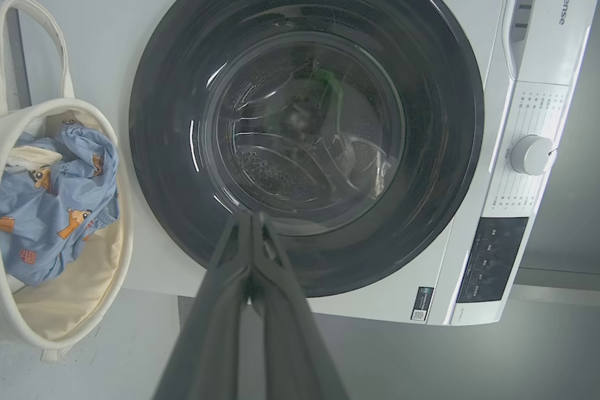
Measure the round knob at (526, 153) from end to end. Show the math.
Actual span ≈ 6.5 cm
Edges: (511, 150), (554, 159)
Span in the image = √((554 - 511)² + (159 - 150)²) = 44 px
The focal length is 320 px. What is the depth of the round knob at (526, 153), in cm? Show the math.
Distance from the camera = focal length × actual span / span in the image = 320 × 6.5 / 44 = 47.3 cm
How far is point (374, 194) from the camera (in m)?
0.495
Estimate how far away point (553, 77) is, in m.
0.423
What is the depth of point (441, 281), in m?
0.532
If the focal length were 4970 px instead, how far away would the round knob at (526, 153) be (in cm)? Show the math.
Distance from the camera = focal length × actual span / span in the image = 4970 × 6.5 / 44 = 734.2 cm
